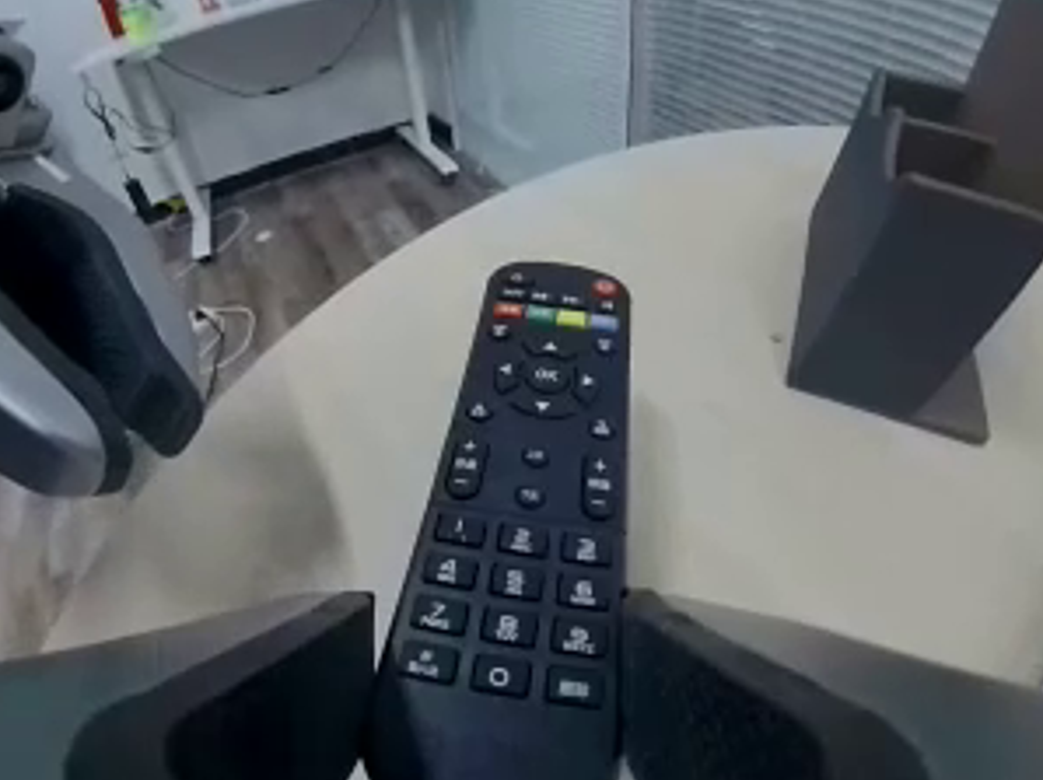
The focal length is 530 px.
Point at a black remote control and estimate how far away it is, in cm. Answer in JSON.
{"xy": [498, 683], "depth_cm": 8.7}
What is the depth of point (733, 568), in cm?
15.7
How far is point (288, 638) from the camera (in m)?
0.072
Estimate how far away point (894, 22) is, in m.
0.554
